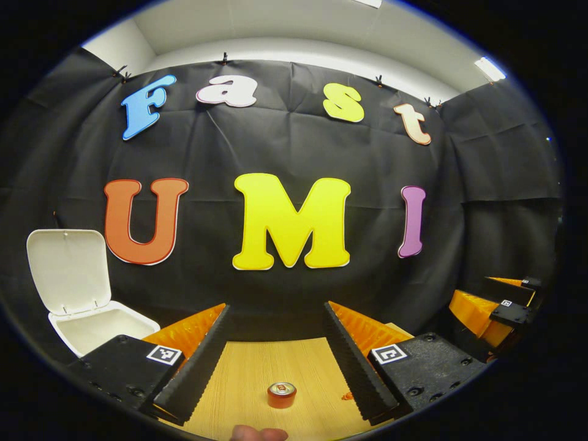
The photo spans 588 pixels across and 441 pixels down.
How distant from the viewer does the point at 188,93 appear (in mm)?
512

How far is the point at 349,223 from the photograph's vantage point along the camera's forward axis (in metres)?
0.57

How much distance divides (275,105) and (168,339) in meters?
0.73

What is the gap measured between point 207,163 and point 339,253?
0.49 m

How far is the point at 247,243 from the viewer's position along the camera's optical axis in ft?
1.65

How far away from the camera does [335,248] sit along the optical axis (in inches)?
21.74

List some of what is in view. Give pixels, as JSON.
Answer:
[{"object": "pop can", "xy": [282, 395]}, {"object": "bin", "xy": [93, 331]}, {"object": "bench", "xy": [252, 373]}]

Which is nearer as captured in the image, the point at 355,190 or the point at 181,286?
the point at 181,286

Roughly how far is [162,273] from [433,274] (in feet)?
3.28

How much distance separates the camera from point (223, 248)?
49.2 cm

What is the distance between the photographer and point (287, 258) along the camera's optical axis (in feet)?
1.71

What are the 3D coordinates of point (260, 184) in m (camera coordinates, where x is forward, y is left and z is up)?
(0.528, 0.093, 0.113)

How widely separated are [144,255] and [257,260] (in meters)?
0.34

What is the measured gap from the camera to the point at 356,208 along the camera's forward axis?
0.58m

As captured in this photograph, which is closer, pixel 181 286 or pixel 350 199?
pixel 181 286

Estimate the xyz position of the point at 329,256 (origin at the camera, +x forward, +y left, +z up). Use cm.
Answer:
(54.6, -10.3, -11.6)

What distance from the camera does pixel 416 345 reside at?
6.1 cm

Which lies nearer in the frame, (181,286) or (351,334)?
(351,334)
